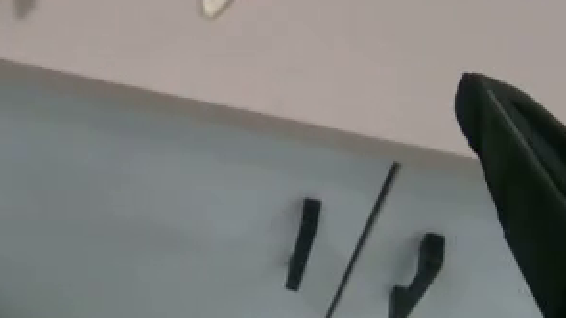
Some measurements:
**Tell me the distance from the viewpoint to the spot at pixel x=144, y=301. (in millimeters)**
696 millimeters

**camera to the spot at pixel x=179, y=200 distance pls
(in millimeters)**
496 millimeters

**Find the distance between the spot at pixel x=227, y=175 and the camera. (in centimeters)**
45.3 centimeters

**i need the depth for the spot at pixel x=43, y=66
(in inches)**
14.1 inches

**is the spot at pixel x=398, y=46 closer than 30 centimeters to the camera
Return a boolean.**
False

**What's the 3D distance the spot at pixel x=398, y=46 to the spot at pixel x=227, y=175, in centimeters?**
14.6 centimeters

